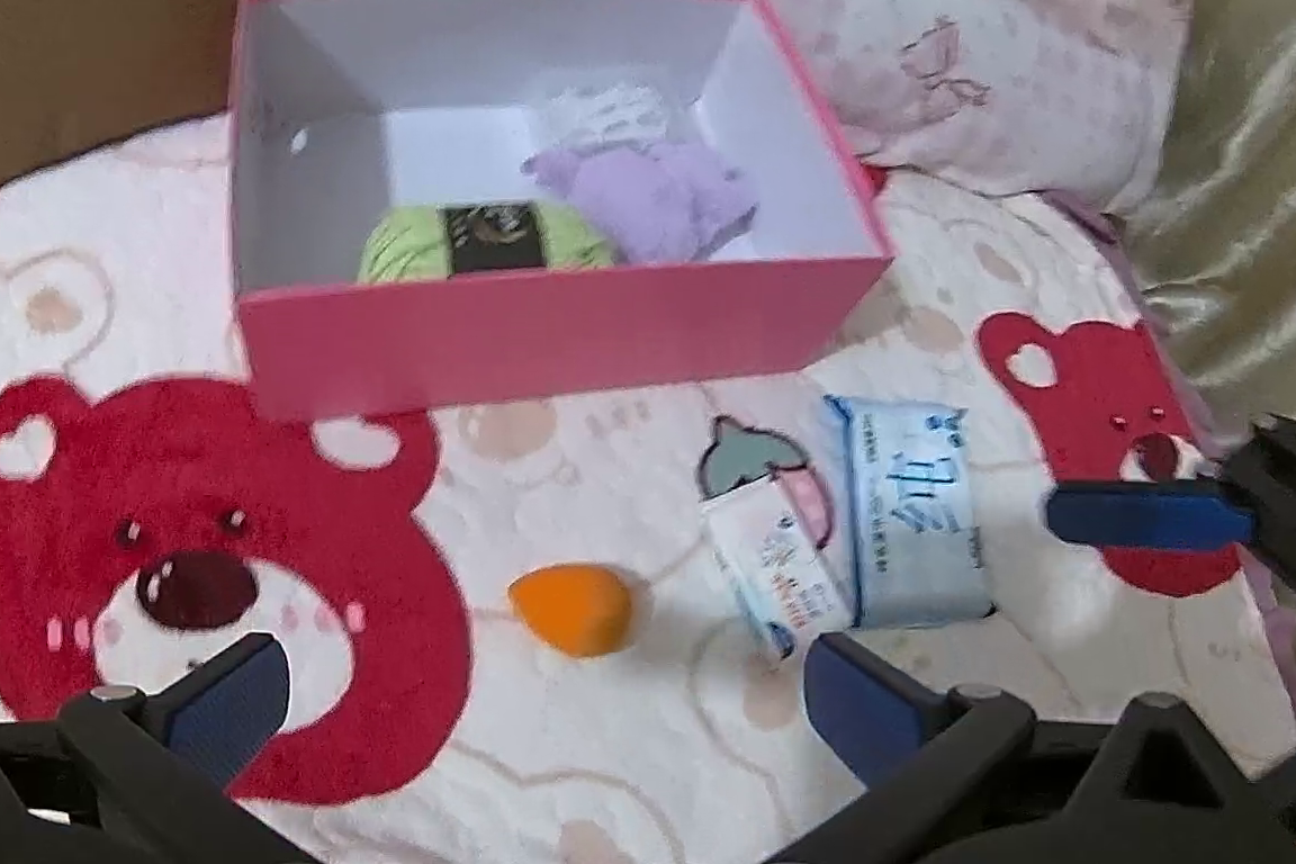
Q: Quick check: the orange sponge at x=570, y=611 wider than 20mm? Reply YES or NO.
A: YES
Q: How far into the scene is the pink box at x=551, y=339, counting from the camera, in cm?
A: Roughly 35.9cm from the viewpoint.
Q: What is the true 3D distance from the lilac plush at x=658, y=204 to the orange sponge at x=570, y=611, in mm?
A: I get 221mm.
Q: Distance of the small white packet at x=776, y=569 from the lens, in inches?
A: Maybe 14.8in.
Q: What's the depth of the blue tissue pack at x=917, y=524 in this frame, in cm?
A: Its depth is about 39.6cm.
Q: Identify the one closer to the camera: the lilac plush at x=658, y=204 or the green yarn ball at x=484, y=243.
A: The green yarn ball is nearer.
